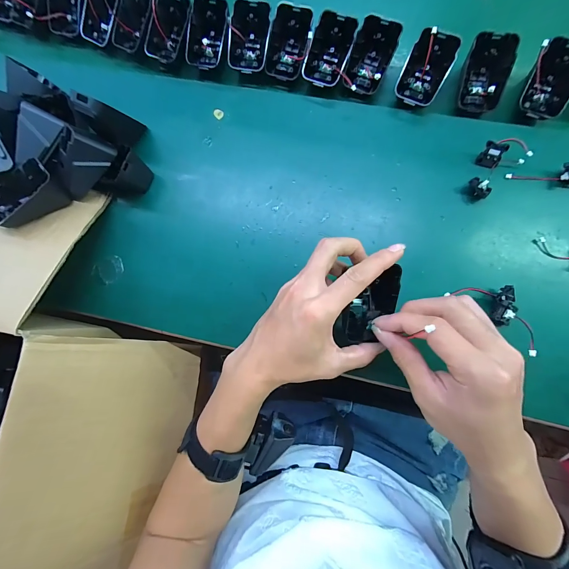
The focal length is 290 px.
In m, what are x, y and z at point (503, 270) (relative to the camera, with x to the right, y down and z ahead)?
(0.228, -0.015, 0.298)

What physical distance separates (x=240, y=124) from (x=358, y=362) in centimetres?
29.3

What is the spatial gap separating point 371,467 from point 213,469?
8.01 inches

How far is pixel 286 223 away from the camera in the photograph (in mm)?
317

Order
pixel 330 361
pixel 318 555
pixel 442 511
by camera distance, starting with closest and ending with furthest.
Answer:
1. pixel 330 361
2. pixel 318 555
3. pixel 442 511

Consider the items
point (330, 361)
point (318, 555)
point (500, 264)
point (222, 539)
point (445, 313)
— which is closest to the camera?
point (445, 313)

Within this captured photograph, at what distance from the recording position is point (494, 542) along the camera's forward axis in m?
0.238

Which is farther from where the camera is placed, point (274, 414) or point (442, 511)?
point (442, 511)

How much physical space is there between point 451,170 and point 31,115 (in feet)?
1.426

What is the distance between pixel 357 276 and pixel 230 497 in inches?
10.65

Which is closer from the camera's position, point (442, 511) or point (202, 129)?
point (202, 129)

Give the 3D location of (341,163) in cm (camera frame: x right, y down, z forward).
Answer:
(6.5, -13.7, 32.0)

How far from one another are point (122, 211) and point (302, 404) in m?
0.334

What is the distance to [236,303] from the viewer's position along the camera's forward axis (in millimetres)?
322

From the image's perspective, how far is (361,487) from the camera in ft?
1.055

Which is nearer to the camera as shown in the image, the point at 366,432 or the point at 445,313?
the point at 445,313

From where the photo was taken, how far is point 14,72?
31.7cm

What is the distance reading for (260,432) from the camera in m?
0.298

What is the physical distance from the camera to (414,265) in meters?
0.302

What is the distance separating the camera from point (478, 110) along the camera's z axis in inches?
12.33

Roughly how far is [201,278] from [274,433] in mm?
181

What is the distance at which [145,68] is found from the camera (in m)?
0.359

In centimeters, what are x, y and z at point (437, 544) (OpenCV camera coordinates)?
(16.5, 28.0, 31.6)
